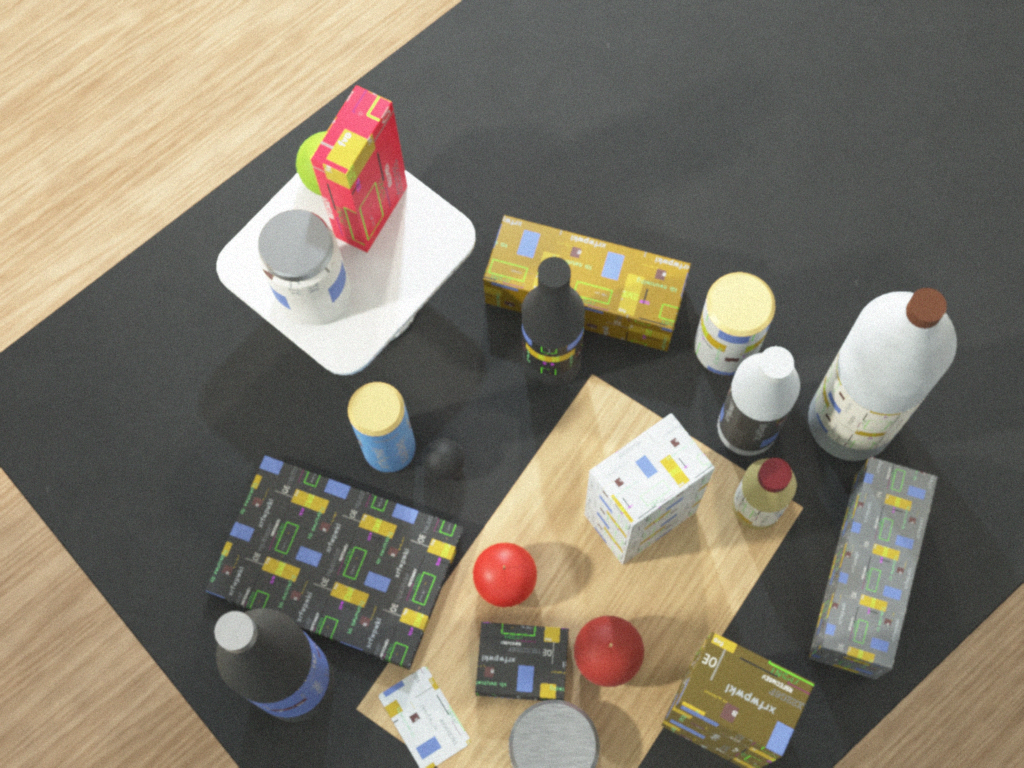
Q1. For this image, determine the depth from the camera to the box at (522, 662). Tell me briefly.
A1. 1.39 meters, roughly.

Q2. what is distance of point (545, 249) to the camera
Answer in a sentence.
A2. I'd say 1.49 meters.

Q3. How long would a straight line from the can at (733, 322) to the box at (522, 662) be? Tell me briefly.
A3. Roughly 0.38 meters.

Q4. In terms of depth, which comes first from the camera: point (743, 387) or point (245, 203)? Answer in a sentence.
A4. Point (743, 387) is closer.

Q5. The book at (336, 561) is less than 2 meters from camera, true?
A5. yep

